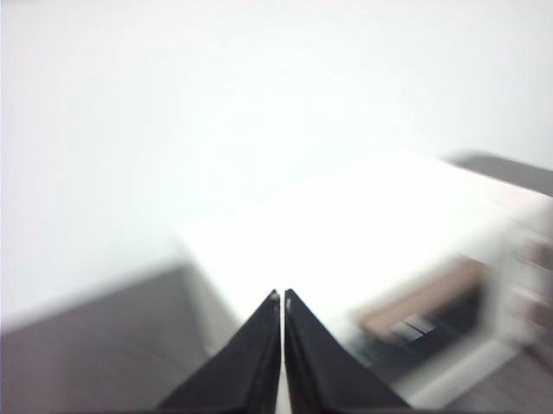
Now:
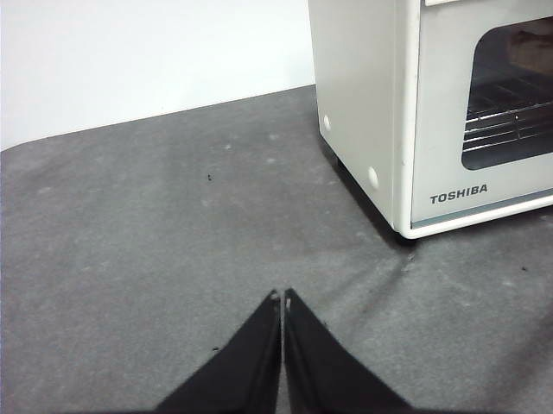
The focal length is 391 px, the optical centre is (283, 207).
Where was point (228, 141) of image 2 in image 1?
[106, 338]
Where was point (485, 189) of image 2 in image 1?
out of view
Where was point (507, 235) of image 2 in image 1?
out of view
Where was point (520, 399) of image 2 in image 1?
out of view
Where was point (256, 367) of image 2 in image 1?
on the gripper
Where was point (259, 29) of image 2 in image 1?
[128, 214]
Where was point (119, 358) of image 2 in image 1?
out of view
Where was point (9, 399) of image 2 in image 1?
out of view
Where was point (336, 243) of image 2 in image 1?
out of view
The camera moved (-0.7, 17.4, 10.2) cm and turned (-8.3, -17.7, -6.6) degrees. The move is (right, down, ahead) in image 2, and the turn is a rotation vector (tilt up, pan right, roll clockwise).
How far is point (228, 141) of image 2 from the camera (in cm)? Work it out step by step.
Match in image 1: (106, 338)
Lens distortion: small
Corrected for the turn = (106, 338) rotated by (8.3, 17.7, 6.6) degrees = (232, 257)
Parallax in y = 257 − 141 = 116 px
Pixels from centre = 257 − 207 = 50 px
Depth = (focal length × move down − pixels from centre × move ahead) ÷ parallax = (391 × 17.4 − 50 × 10.2) ÷ 116 = (6803.4 − 510) ÷ 116 = 6293.4 ÷ 116 = 54.3 cm
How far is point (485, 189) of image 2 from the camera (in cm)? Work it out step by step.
Match in image 1: out of view, so can't triangulate
Depth by eye ≈ 26.9 cm
